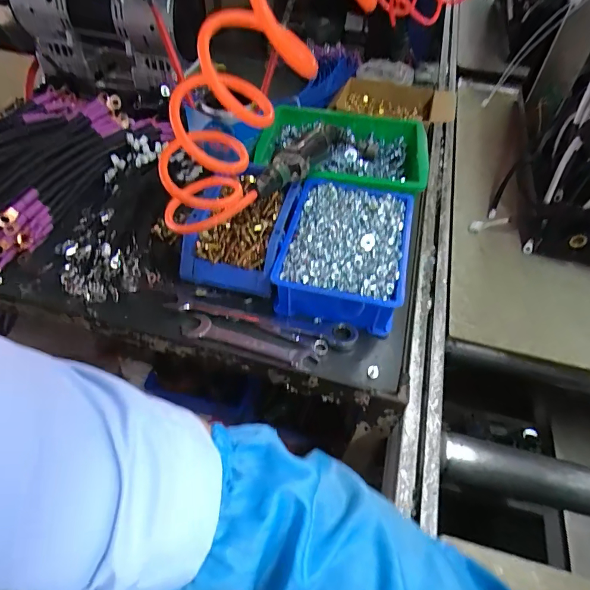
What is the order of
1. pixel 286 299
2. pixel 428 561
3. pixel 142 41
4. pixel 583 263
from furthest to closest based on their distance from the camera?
pixel 142 41 → pixel 583 263 → pixel 286 299 → pixel 428 561

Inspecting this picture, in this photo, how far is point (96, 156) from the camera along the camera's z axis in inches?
24.86

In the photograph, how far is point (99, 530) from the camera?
0.543 feet

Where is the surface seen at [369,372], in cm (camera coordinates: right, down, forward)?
(8.2, 8.6, 45.4)

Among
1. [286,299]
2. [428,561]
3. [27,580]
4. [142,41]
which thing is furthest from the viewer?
[142,41]

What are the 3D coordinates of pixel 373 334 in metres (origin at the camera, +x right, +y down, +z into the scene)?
(0.093, 0.047, 0.489)

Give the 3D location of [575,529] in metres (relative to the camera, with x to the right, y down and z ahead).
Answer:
(0.392, 0.327, 0.577)

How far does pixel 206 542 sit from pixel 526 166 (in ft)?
2.243

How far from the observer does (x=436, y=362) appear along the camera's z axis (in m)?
0.481

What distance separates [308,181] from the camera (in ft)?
1.814

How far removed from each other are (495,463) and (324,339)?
8.55 inches

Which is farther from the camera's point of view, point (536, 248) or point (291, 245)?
point (536, 248)

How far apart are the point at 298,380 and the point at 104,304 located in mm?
252

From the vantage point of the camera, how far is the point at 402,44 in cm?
81.2

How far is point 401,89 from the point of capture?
2.619ft

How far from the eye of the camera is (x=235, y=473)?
0.702 feet

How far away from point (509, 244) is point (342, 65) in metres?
0.526

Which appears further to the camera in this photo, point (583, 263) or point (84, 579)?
point (583, 263)

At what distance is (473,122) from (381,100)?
7.45 inches

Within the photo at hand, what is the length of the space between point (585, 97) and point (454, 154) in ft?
0.674

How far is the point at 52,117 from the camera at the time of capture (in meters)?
0.614

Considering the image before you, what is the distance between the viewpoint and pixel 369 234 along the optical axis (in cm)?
49.2
